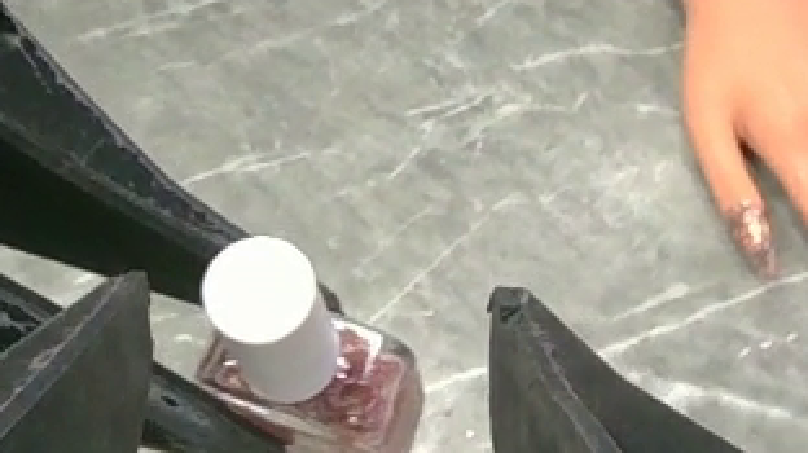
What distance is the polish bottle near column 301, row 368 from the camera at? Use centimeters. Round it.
I'd say 16 cm.
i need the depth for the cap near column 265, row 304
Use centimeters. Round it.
The cap near column 265, row 304 sits about 15 cm away.
